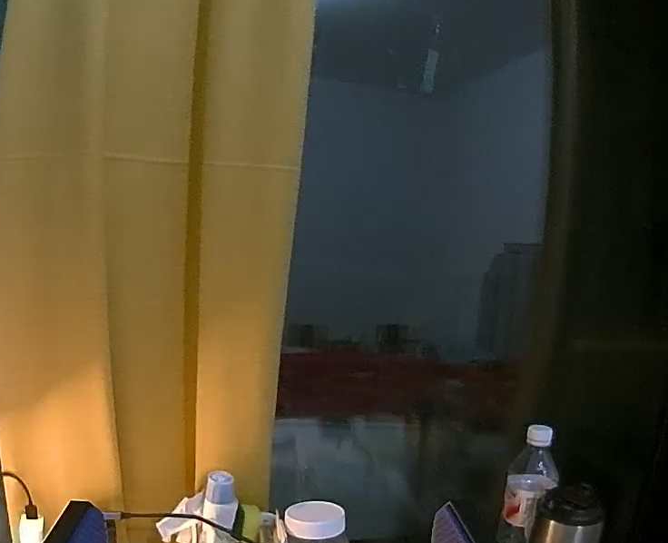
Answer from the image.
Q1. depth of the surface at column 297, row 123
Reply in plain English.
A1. The camera is separated from the surface at column 297, row 123 by 519 millimetres.

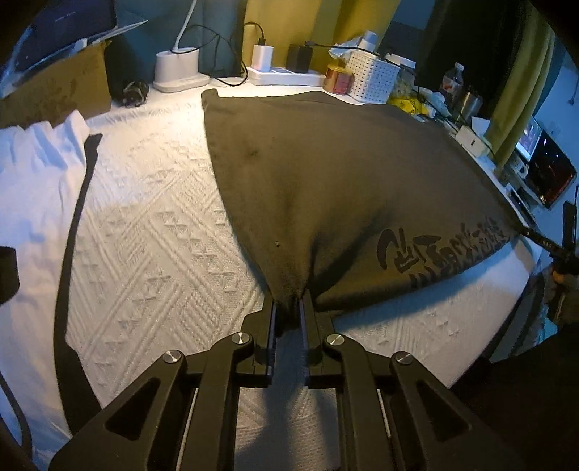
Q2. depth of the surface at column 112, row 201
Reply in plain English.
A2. The camera is separated from the surface at column 112, row 201 by 146 millimetres.

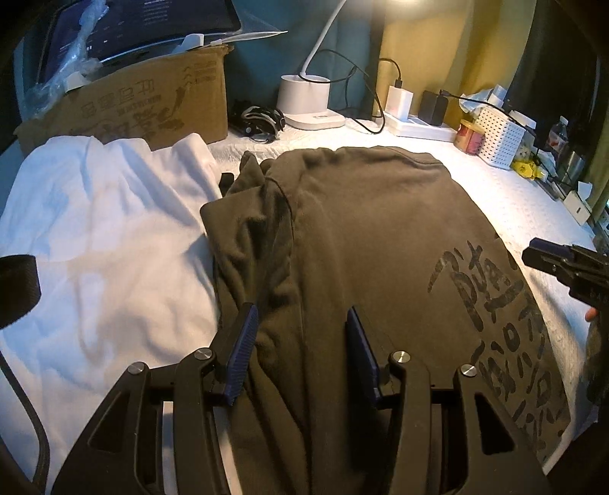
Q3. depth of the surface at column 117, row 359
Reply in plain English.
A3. The camera is separated from the surface at column 117, row 359 by 80 millimetres.

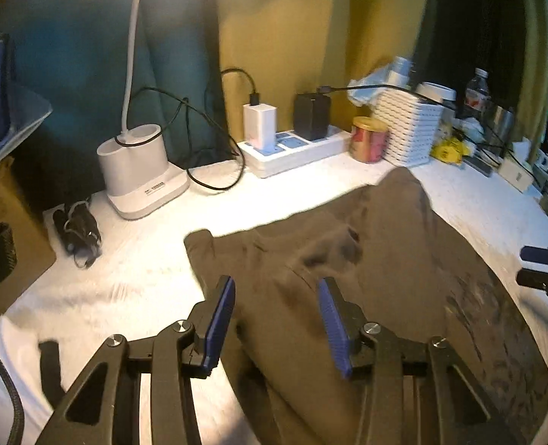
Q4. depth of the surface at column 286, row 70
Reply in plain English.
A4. The camera is separated from the surface at column 286, row 70 by 271 millimetres.

